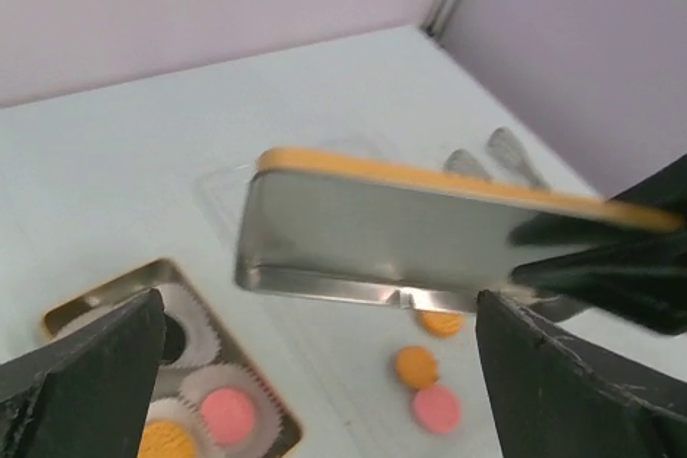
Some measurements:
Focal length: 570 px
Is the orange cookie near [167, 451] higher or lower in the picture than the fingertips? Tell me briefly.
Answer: The orange cookie near [167, 451] is lower in the picture.
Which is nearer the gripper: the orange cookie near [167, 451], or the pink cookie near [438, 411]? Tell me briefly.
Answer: closer: the orange cookie
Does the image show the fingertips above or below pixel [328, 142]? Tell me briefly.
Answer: The fingertips appear below pixel [328, 142] in the image.
